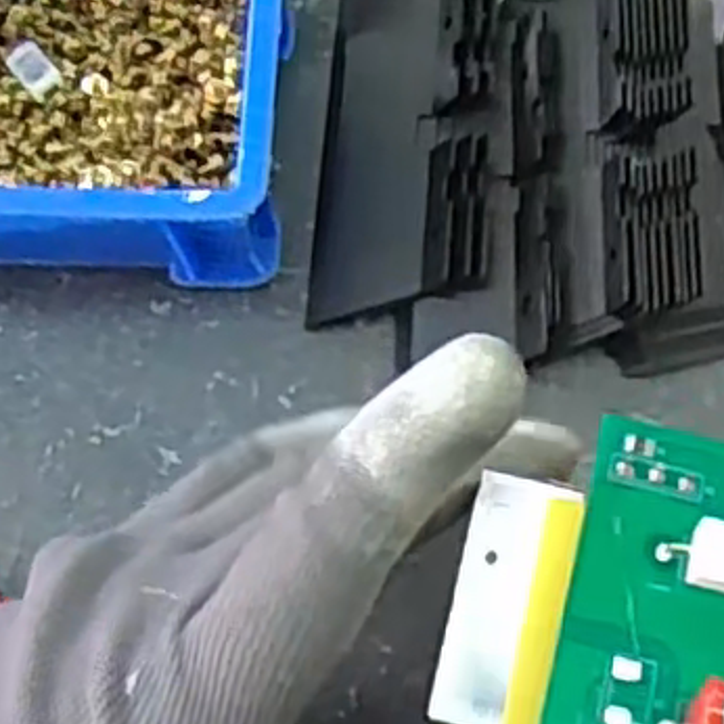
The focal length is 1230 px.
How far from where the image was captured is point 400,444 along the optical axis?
200mm

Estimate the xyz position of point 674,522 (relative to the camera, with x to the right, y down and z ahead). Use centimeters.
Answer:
(5.5, 2.8, 22.0)

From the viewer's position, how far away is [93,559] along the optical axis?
23.0 cm

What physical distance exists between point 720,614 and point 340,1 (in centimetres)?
23.3

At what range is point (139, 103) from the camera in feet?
1.09

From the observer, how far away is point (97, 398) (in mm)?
340

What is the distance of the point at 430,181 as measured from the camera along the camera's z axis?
339 millimetres

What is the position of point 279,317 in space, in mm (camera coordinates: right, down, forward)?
(-23, -13, 345)

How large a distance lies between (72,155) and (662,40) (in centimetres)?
16.7

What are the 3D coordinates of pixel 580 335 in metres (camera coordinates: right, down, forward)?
(0.057, -0.007, 0.323)

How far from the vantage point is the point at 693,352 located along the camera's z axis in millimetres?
338

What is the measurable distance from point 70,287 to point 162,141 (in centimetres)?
5.4

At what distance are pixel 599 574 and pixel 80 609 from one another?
0.295ft

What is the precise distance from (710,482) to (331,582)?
0.07 meters

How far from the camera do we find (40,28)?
35.2cm

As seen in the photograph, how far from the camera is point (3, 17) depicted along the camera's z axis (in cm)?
35.2

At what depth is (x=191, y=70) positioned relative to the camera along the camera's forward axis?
33.2cm

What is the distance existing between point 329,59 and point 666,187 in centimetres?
11.2
